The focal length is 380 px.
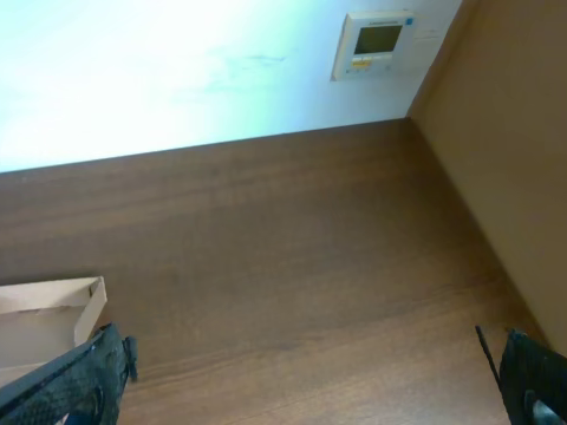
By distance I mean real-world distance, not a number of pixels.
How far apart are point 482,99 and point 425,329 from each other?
16.72 inches

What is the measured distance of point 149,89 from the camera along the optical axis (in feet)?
2.100

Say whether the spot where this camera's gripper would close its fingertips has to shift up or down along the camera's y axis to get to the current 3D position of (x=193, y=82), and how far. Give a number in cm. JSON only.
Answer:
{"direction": "up", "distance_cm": 25.2}

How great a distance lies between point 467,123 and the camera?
722mm

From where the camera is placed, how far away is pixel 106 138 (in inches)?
27.59

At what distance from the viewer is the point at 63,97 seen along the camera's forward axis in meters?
0.610

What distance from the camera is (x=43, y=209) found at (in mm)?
666

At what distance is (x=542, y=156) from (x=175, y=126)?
2.061 ft

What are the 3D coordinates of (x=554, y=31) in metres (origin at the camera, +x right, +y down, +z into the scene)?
(0.394, -0.264, 0.522)

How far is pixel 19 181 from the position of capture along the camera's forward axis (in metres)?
0.692

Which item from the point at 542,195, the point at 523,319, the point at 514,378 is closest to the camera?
the point at 514,378

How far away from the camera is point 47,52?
0.549 m

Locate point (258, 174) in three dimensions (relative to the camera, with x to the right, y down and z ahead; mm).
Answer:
(-47, -74, 751)

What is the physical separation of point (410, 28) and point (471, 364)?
1.886 ft

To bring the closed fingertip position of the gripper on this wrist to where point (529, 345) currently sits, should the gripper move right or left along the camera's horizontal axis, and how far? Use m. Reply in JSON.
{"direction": "right", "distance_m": 0.046}

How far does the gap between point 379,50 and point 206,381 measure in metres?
0.613

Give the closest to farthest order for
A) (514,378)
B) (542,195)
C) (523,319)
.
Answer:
(514,378) → (542,195) → (523,319)

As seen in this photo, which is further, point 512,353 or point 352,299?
point 352,299

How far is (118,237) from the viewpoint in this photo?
2.135 feet

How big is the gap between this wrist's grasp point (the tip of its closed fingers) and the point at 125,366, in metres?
0.047

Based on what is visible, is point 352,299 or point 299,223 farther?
point 299,223

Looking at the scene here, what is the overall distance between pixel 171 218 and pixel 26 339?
265mm

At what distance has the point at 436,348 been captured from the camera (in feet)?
1.959

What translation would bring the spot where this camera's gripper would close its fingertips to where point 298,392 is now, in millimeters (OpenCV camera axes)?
(14, 222, 451)

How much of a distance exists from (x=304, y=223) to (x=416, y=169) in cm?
28.8

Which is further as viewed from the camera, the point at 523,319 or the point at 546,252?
the point at 523,319

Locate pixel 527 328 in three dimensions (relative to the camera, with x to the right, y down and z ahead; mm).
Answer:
(424, 202, 630)
